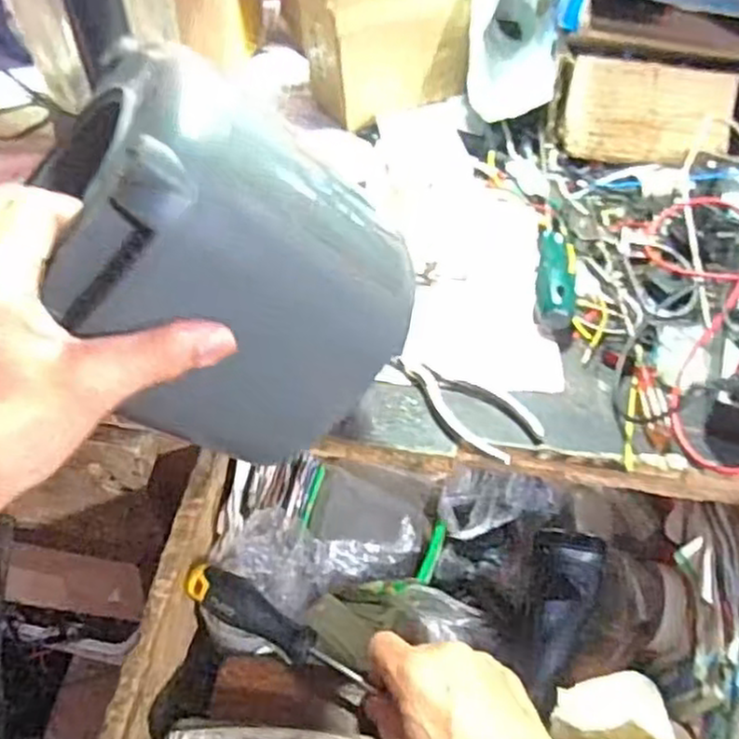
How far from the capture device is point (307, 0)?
26.33 inches

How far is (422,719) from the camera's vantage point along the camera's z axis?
1.373ft

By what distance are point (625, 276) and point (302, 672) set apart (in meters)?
0.368

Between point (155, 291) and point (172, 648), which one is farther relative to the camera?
point (172, 648)

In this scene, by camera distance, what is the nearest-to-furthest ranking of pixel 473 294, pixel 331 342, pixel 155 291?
pixel 155 291 → pixel 331 342 → pixel 473 294

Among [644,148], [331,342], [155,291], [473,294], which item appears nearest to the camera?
[155,291]

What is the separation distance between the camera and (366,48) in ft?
2.182

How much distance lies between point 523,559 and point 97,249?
0.394 m

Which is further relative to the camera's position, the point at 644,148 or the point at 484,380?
the point at 644,148

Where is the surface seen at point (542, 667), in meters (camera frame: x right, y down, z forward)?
(0.116, 0.198, 0.505)

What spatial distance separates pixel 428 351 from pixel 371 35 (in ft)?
1.086

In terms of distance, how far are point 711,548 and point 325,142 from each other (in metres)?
0.467

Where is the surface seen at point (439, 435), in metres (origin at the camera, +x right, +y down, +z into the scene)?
(0.043, 0.040, 0.458)

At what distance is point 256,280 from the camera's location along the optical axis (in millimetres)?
336

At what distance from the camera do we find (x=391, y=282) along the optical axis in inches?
14.58

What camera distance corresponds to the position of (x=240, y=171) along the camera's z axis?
0.306 m

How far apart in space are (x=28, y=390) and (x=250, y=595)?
271 millimetres

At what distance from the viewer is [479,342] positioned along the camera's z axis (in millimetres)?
524

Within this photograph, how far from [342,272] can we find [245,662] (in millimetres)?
299

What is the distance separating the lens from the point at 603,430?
0.465 m

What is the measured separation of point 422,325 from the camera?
0.539 metres

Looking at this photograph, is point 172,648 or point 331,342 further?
point 172,648

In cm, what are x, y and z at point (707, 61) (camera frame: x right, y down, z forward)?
(29.8, -27.1, 63.4)
